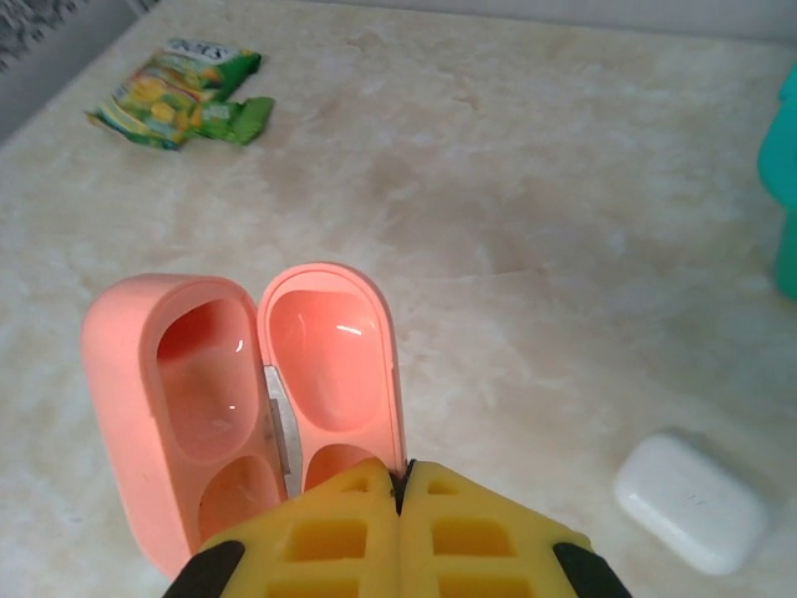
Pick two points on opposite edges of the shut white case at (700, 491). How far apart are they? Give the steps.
Actual size ≈ 4.4 cm
Opposite edges: (662, 539), (722, 465)
Size in pixels = √((722 - 662)² + (539 - 465)²) = 95 px
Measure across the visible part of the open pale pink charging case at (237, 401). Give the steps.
Actual size ≈ 5.0 cm
Opposite edges: (105, 440), (394, 355)
Size in pixels = √((394 - 105)² + (440 - 355)²) = 301 px
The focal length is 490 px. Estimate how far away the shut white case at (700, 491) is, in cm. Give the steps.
Depth = focal length · actual size / size in pixels = 490 · 4.4 / 95 = 22.7 cm
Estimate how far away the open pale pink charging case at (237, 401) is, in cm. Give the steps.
Depth = focal length · actual size / size in pixels = 490 · 5.0 / 301 = 8.1 cm
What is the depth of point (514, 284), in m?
0.317
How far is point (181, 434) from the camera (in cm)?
7.6
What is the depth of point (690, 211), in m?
0.313
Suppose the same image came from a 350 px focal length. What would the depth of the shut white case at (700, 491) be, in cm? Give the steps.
Depth = focal length · actual size / size in pixels = 350 · 4.4 / 95 = 16.2 cm
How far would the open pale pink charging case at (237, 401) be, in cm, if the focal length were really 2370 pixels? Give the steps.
Depth = focal length · actual size / size in pixels = 2370 · 5.0 / 301 = 39.4 cm
